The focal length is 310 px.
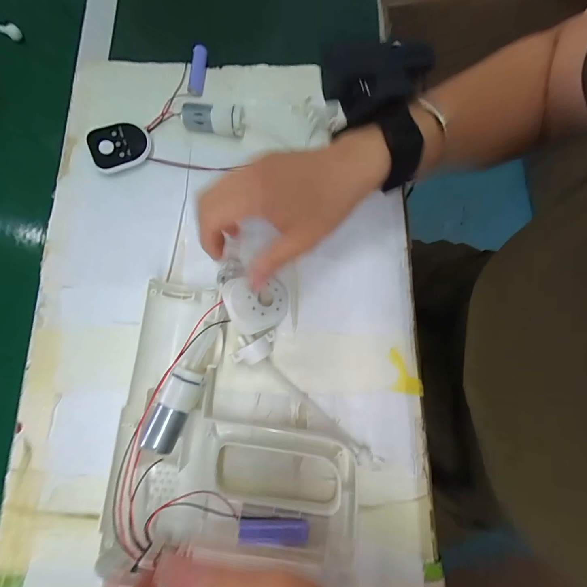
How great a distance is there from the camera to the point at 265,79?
0.335 meters

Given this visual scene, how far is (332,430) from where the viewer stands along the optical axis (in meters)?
0.261

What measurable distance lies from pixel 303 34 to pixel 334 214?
1.327 feet

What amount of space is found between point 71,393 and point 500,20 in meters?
1.204

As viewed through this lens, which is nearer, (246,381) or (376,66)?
(246,381)

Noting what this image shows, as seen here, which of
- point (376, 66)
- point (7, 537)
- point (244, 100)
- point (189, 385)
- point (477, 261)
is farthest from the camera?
point (376, 66)

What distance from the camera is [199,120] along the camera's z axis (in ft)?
1.000

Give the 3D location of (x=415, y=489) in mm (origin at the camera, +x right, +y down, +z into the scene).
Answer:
(99, 159, 253)

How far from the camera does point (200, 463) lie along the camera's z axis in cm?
26.3

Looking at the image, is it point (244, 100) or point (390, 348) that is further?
point (244, 100)

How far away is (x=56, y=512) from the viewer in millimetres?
245

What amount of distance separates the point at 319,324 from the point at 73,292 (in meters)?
0.221

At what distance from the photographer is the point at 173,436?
0.217m

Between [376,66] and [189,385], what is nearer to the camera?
[189,385]

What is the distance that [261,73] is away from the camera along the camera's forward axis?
0.337 meters

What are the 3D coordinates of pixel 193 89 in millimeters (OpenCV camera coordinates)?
(-104, -212, 324)

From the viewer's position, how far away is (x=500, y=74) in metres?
0.239

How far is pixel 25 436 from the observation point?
0.258m

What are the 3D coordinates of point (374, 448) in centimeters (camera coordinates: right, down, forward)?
(6.8, 12.9, 26.0)

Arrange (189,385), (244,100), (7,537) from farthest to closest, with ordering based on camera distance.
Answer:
(244,100), (7,537), (189,385)

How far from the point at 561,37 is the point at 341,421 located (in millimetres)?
334

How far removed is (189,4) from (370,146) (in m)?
0.409

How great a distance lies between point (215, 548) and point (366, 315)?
0.695 feet
